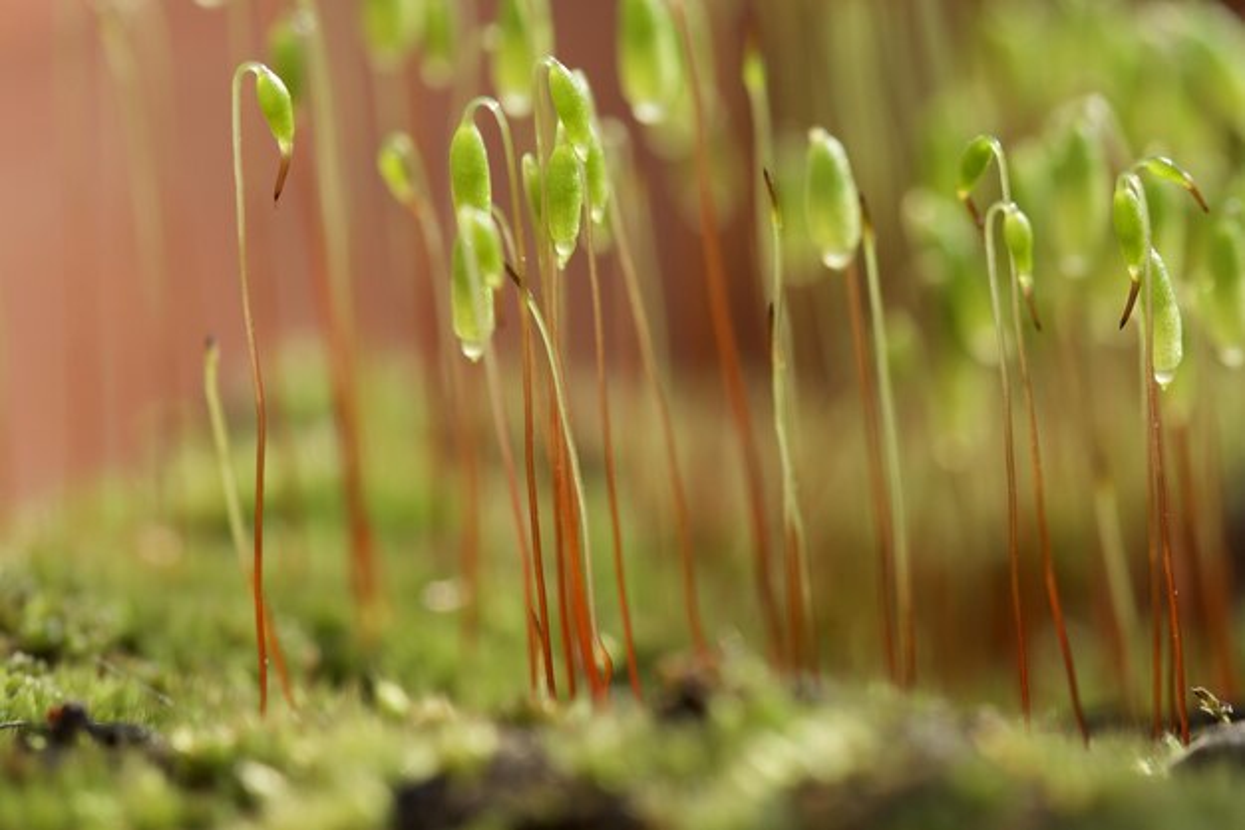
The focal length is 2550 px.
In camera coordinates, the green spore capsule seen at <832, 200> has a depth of 5.9 cm.
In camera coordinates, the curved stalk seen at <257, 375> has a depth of 5.7 cm.
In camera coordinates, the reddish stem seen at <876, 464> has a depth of 6.6 cm.
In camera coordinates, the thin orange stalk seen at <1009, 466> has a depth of 5.9 cm.
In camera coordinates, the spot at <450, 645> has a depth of 7.1 cm.
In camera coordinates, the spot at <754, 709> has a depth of 5.1 cm.
